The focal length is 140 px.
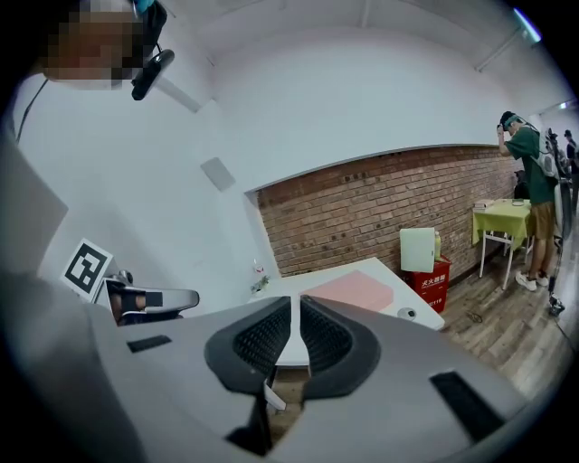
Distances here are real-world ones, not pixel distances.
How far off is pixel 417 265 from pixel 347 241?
57.2 cm

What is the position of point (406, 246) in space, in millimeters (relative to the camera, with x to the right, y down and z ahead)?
(847, 115, 837)

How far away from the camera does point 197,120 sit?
30.84 inches

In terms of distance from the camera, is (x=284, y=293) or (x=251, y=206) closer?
(x=284, y=293)

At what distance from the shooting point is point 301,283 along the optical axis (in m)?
0.79

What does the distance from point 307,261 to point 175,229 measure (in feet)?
3.03

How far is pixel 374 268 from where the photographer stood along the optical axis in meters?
0.70

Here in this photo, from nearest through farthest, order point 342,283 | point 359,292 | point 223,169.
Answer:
point 359,292
point 342,283
point 223,169

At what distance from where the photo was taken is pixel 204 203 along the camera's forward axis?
74.4 cm

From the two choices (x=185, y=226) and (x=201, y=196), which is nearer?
(x=185, y=226)

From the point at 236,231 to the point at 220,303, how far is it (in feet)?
1.57

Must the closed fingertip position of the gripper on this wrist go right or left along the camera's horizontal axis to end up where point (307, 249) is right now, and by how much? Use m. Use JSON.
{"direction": "right", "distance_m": 0.130}

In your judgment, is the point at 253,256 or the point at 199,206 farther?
the point at 253,256

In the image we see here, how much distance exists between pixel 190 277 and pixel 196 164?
685 mm

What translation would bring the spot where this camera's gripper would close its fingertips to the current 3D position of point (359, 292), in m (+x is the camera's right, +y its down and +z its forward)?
(0.272, 0.189, 0.372)

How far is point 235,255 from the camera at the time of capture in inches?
33.76

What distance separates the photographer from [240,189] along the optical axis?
90.3cm

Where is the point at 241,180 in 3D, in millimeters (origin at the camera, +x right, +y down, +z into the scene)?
(-364, -362, 917)

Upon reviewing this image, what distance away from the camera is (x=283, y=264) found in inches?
44.93

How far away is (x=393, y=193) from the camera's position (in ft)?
3.06

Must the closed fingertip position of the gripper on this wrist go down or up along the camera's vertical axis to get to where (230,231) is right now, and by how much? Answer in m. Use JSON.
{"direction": "up", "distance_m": 0.051}

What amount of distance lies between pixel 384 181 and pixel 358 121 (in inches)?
19.31

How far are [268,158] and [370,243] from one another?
1.01 m

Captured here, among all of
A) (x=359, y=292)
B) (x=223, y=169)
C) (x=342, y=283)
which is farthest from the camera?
(x=223, y=169)

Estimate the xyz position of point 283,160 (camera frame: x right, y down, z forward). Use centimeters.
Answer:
(-5.7, -48.1, 87.5)

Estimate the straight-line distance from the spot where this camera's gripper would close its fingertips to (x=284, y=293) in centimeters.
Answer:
69.9

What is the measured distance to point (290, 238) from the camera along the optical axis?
1100mm
